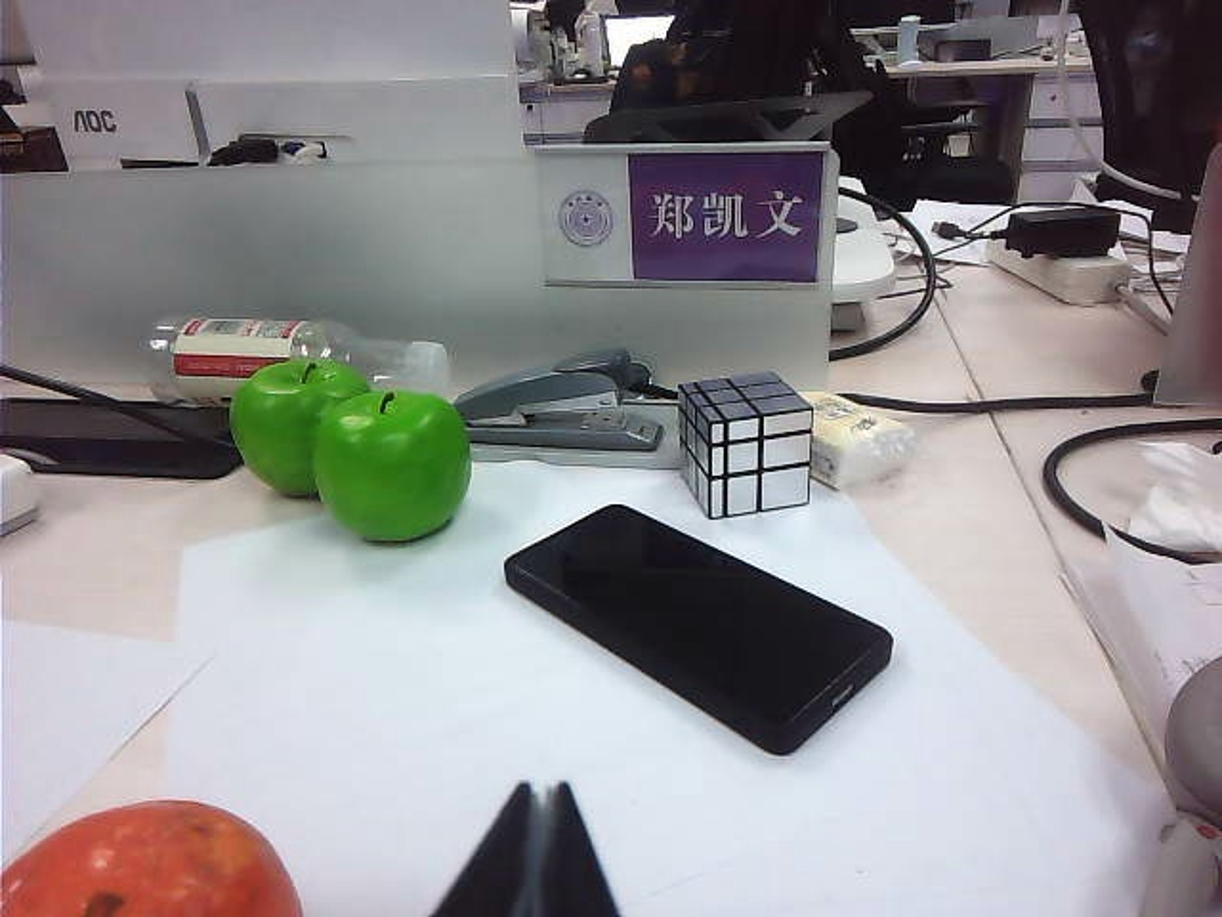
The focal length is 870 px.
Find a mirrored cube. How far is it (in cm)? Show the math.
Pixel: (745, 425)
Opposite edges: (743, 376), (751, 513)
Size in the image = sqrt((751 - 743)^2 + (513 - 376)^2) = 137 px
True size ≈ 7.7 cm
Distance from the camera = focal length * true size / size in the image = 870 * 7.7 / 137 = 48.9 cm
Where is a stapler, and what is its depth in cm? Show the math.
Pixel: (587, 409)
Opposite edges: (565, 463), (569, 360)
Size in the image = sqrt((569 - 565)^2 + (463 - 360)^2) = 103 px
True size ≈ 6.3 cm
Distance from the camera = focal length * true size / size in the image = 870 * 6.3 / 103 = 53.2 cm
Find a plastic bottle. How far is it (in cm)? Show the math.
Pixel: (201, 358)
Opposite edges: (147, 361), (447, 361)
Size in the image = 447 - 147 = 300 px
True size ≈ 21.0 cm
Distance from the camera = focal length * true size / size in the image = 870 * 21.0 / 300 = 60.9 cm
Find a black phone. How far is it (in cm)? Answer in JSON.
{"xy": [770, 658], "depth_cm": 34.5}
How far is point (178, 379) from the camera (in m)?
0.60
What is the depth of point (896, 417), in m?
0.57
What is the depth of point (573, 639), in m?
0.38
